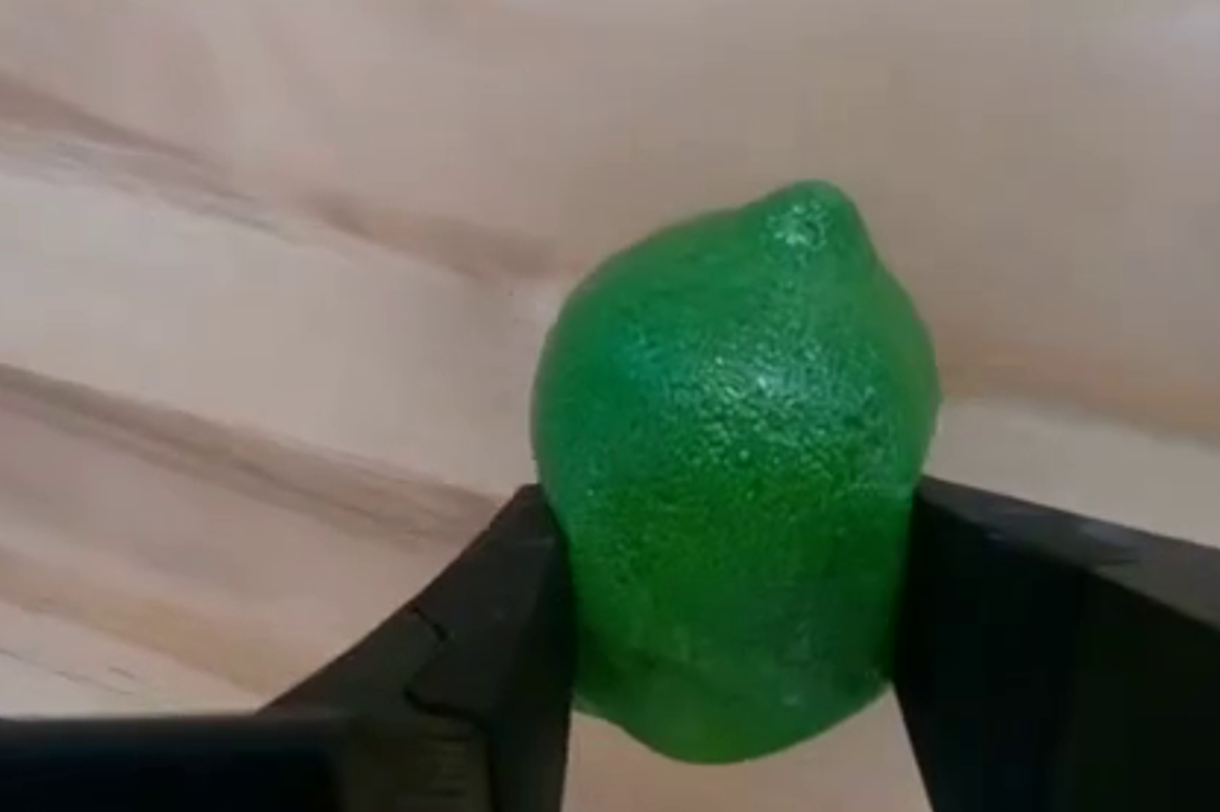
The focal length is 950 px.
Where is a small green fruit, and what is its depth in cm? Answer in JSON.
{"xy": [734, 373], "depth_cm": 8.4}
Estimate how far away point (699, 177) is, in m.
0.110
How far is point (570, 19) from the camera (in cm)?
10.6
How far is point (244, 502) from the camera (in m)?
0.151
